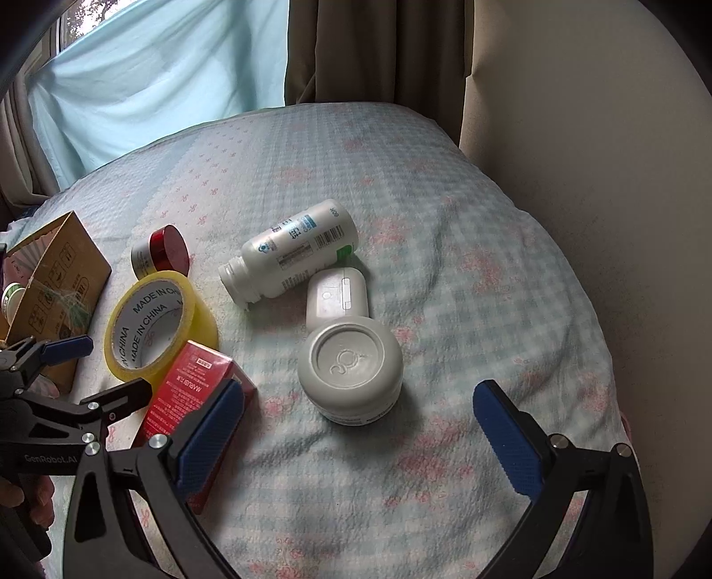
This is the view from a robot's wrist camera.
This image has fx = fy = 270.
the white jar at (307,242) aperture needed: 4.6cm
